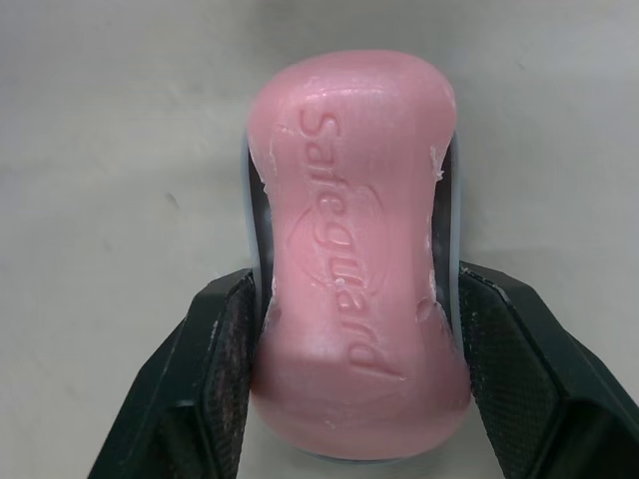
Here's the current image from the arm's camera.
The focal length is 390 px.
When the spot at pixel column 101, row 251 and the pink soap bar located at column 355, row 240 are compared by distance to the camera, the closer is the pink soap bar located at column 355, row 240.
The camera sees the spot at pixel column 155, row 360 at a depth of 6 cm.
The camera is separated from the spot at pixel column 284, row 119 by 8 cm.
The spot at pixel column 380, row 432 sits 8 cm from the camera.
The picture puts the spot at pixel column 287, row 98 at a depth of 8 cm.
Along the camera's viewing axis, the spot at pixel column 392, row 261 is 8 cm out.
